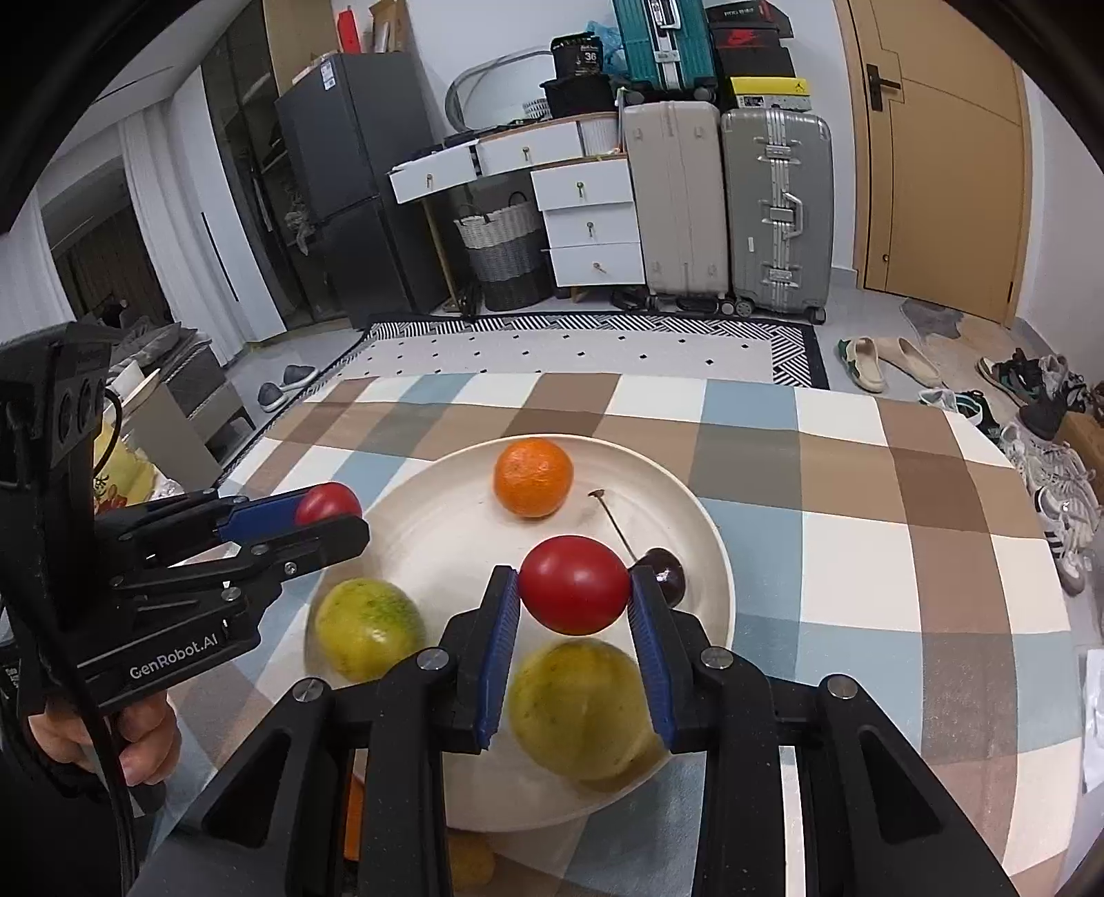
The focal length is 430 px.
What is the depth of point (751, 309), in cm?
126.8
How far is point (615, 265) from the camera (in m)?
1.377
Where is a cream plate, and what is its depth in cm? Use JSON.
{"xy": [442, 528], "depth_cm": 23.2}
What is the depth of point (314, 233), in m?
1.651
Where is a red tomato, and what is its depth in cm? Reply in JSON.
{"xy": [573, 584], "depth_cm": 11.0}
